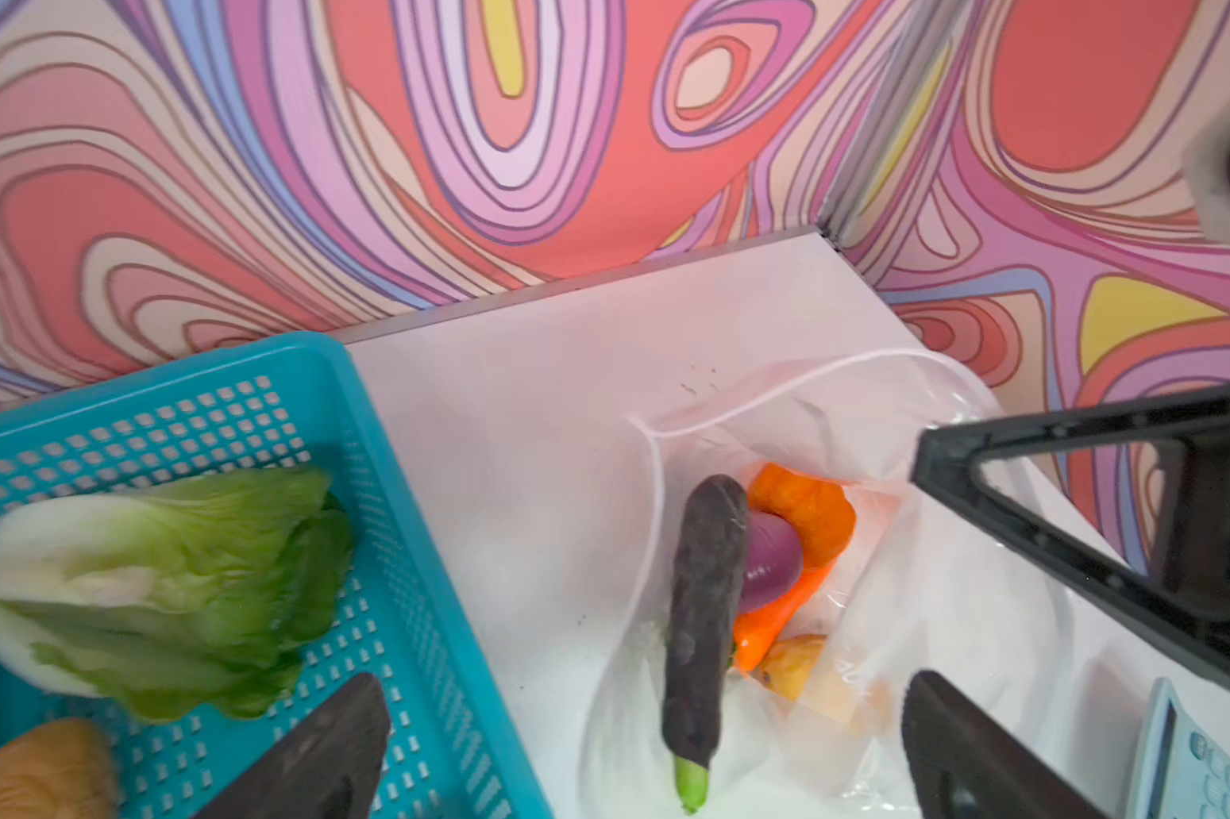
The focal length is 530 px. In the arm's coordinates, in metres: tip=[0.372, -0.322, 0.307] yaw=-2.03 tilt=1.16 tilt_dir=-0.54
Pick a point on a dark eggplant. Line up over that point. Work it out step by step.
Dark eggplant: at (704, 620)
Where the gripper would land: (557, 807)
Error right in the picture ≈ 0.067 m
Error up in the picture ≈ 0.071 m
Picture right, in the arm's axes = (cos(yaw), sin(yaw)) = (cos(-2.03), sin(-2.03)) = (-0.443, -0.896)
Picture up, in the arm's axes = (-sin(yaw), cos(yaw)) = (0.896, -0.443)
Move = error right * picture right + error up * picture up = 0.067 * (-0.443, -0.896) + 0.071 * (0.896, -0.443) = (0.034, -0.091) m
Goal = tip + move = (0.372, -0.322) + (0.034, -0.091) = (0.406, -0.413) m
Length of the move = sqrt(0.034^2 + (-0.091)^2) = 0.097 m
Lined up before the move (within 0.02 m)? 0.097 >= 0.02, so no
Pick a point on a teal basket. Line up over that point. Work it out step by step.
Teal basket: at (337, 364)
Where the gripper would land: (557, 807)
Error right in the picture ≈ -0.163 m
Error up in the picture ≈ 0.219 m
Picture right, in the arm's axes = (cos(yaw), sin(yaw)) = (cos(-2.03), sin(-2.03)) = (-0.443, -0.896)
Picture up, in the arm's axes = (-sin(yaw), cos(yaw)) = (0.896, -0.443)
Move = error right * picture right + error up * picture up = -0.163 * (-0.443, -0.896) + 0.219 * (0.896, -0.443) = (0.268, 0.049) m
Goal = tip + move = (0.372, -0.322) + (0.268, 0.049) = (0.640, -0.273) m
Length of the move = sqrt(0.268^2 + 0.049^2) = 0.272 m
Lined up before the move (within 0.02 m)? 0.272 >= 0.02, so no
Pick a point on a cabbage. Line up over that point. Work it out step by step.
Cabbage: at (164, 586)
Where the gripper would land: (557, 807)
Error right in the picture ≈ -0.206 m
Error up in the picture ≈ 0.085 m
Picture right, in the arm's axes = (cos(yaw), sin(yaw)) = (cos(-2.03), sin(-2.03)) = (-0.443, -0.896)
Picture up, in the arm's axes = (-sin(yaw), cos(yaw)) = (0.896, -0.443)
Move = error right * picture right + error up * picture up = -0.206 * (-0.443, -0.896) + 0.085 * (0.896, -0.443) = (0.167, 0.147) m
Goal = tip + move = (0.372, -0.322) + (0.167, 0.147) = (0.539, -0.175) m
Length of the move = sqrt(0.167^2 + 0.147^2) = 0.222 m
Lined up before the move (within 0.02 m)? 0.222 >= 0.02, so no
